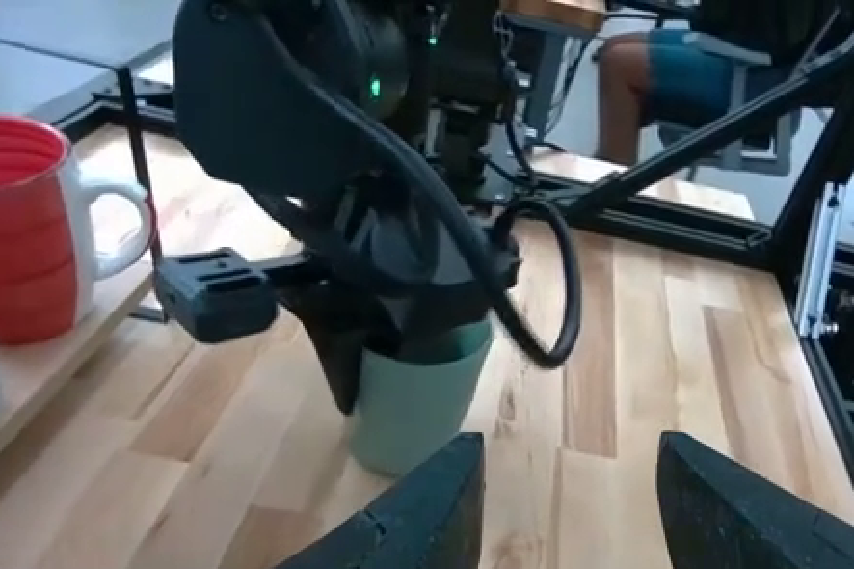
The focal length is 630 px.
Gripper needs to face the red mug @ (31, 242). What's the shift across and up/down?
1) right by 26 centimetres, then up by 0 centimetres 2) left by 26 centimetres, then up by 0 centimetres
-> 2
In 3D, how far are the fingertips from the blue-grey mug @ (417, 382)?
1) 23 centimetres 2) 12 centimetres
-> 1
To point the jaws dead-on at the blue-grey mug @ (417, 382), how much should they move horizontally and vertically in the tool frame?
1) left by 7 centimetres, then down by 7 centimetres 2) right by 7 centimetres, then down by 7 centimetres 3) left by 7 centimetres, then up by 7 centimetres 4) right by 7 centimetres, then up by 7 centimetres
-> 1
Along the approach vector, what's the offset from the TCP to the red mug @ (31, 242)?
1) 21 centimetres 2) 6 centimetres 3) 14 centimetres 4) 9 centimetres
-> 1
